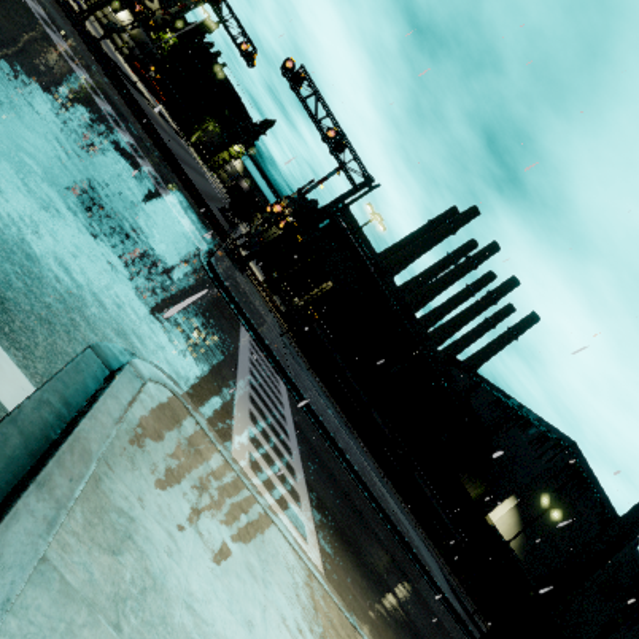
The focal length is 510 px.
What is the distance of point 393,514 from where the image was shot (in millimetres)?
24003

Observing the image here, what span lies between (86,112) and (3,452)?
1462 centimetres

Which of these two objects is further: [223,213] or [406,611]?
[223,213]

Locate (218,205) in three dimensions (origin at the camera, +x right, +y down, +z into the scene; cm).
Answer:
(-1066, -1256, 5529)

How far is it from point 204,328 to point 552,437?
161 ft

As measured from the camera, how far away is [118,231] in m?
10.8

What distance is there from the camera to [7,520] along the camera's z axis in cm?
336

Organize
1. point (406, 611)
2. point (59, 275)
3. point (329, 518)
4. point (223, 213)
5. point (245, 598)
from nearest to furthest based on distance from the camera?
point (245, 598)
point (59, 275)
point (329, 518)
point (406, 611)
point (223, 213)

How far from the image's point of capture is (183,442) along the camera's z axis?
21.5 feet

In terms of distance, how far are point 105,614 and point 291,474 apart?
27.7 ft

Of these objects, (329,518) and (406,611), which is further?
(406,611)

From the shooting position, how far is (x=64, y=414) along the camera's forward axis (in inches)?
197

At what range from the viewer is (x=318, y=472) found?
15008 mm

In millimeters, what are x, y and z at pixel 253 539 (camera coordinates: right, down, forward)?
(-749, 2619, 6785)

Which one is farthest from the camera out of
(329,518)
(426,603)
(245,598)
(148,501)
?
(426,603)

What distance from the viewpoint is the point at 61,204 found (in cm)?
853

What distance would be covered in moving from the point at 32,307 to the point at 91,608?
10.8 feet

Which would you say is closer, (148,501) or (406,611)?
(148,501)

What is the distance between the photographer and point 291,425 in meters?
15.7

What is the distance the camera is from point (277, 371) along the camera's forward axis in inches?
756

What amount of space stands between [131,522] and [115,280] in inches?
200

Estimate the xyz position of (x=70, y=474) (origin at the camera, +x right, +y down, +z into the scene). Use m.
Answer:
(-1.79, 1.09, 4.16)

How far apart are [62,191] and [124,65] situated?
46711mm
